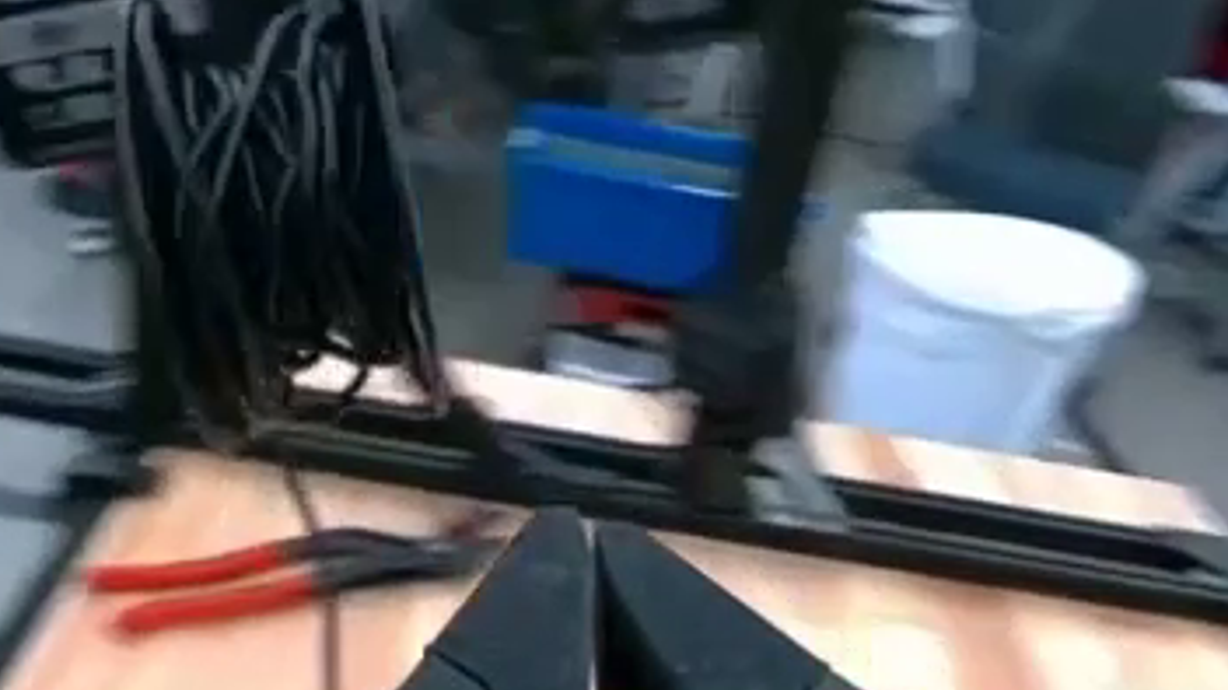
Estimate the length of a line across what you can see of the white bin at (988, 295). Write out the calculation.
Real size ≈ 40.5 cm
Opposite edges: (847, 307), (1099, 349)
Size in the image = √((1099 - 847)² + (349 - 307)²) = 255 px
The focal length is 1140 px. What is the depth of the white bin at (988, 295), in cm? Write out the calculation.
Distance = focal length · real size / size in the image = 1140 · 40.5 / 255 = 181.1 cm
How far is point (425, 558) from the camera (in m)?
0.65
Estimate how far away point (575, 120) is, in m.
2.27
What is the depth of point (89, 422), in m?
0.72
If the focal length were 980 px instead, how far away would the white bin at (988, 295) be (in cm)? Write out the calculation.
Distance = focal length · real size / size in the image = 980 · 40.5 / 255 = 155.6 cm
